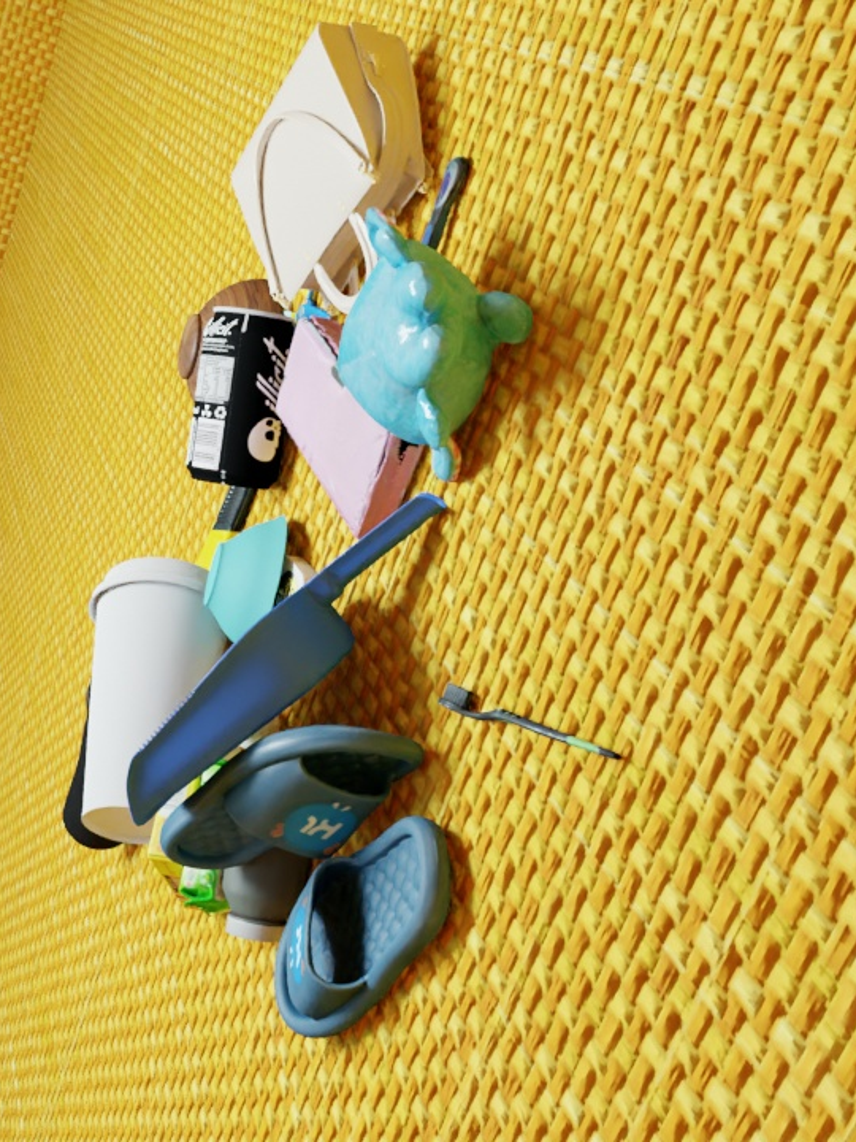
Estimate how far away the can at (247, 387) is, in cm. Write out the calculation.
Opposite edges: (248, 309), (231, 485)
Physical span across the line of sight ≈ 15.1 cm
Apparent span = √((248 - 231)² + (485 - 309)²) = 177 px
Focal length ≈ 1450 px
Depth = focal length × physical span / apparent span = 1450 × 15.1 / 177 = 123.7 cm
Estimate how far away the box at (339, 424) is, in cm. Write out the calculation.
Opposite edges: (295, 325), (405, 499)
Physical span across the line of sight ≈ 15.5 cm
Apparent span = √((405 - 295)² + (499 - 325)²) = 206 px
Depth = focal length × physical span / apparent span = 1450 × 15.5 / 206 = 109.1 cm
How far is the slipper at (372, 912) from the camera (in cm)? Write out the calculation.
Opposite edges: (439, 829), (279, 1014)
Physical span across the line of sight ≈ 15.5 cm
Apparent span = √((439 - 279)² + (1014 - 829)²) = 245 px
Depth = focal length × physical span / apparent span = 1450 × 15.5 / 245 = 91.7 cm
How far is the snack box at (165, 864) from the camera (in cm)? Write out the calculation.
Opposite edges: (211, 767), (218, 909)
Physical span across the line of sight ≈ 11.1 cm
Apparent span = √((218 - 211)² + (909 - 767)²) = 142 px
Depth = focal length × physical span / apparent span = 1450 × 11.1 / 142 = 113.3 cm
